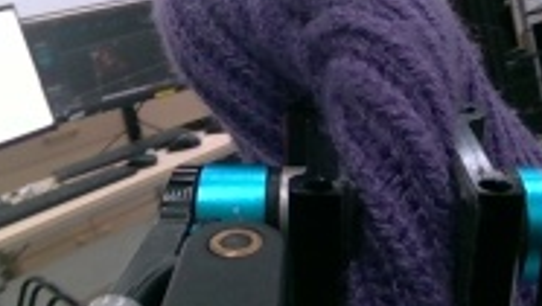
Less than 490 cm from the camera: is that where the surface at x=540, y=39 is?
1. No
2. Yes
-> 2
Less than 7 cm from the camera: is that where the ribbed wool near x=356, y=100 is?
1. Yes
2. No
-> 2
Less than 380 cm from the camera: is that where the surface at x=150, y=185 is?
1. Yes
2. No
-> 1
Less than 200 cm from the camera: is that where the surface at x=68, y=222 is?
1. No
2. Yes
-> 2
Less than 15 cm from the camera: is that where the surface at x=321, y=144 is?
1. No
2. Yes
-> 2
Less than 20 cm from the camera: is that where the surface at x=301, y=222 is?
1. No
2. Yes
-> 2
